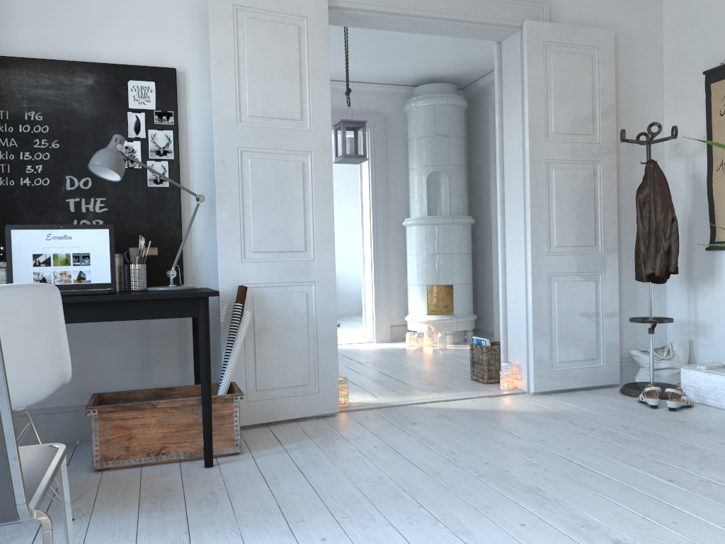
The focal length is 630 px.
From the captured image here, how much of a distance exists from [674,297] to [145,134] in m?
3.54

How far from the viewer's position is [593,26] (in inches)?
163

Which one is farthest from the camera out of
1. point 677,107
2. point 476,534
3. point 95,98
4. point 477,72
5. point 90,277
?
point 477,72

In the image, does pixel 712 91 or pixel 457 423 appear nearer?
pixel 457 423

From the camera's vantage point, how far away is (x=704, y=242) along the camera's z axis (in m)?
4.06

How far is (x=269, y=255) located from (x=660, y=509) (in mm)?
2166

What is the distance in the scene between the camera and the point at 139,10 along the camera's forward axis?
3269 millimetres

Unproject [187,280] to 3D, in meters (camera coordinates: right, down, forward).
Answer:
(-0.94, -0.01, 3.37)

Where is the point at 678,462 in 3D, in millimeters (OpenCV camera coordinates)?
(1303, 739, 2588)

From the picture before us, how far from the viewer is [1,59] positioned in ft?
9.92

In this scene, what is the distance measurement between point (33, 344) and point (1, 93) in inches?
64.4

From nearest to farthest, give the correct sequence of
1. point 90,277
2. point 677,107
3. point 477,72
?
1. point 90,277
2. point 677,107
3. point 477,72

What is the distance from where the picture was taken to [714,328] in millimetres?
4014

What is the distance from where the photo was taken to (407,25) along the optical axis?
12.6ft

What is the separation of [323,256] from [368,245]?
11.3ft

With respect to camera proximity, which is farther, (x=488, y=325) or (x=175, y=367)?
(x=488, y=325)

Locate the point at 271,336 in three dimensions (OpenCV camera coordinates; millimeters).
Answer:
(-490, 283, 3379)

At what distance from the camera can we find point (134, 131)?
3.22 meters

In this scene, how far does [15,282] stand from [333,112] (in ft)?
14.7

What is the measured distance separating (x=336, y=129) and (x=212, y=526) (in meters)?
3.72

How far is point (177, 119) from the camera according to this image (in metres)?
3.29

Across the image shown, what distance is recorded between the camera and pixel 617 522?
203 centimetres

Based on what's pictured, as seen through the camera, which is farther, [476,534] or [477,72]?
[477,72]
